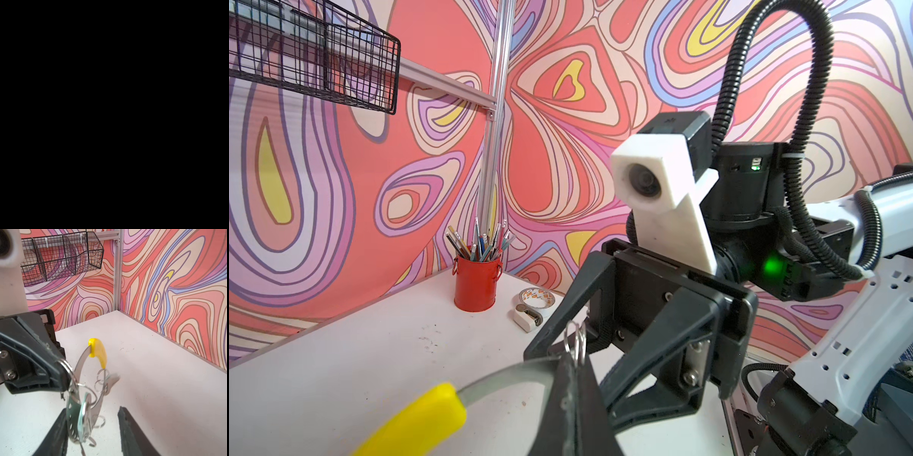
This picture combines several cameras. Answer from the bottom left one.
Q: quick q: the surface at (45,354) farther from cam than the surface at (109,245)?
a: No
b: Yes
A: a: No
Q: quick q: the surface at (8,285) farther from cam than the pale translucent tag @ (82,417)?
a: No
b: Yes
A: b: Yes
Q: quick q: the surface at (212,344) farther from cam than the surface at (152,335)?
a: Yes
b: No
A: b: No
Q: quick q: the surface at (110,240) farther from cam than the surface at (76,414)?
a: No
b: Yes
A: b: Yes
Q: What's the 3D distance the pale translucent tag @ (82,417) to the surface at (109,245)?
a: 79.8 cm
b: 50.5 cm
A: a: 79.8 cm
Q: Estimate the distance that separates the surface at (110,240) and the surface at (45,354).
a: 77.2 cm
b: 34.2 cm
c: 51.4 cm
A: a: 77.2 cm
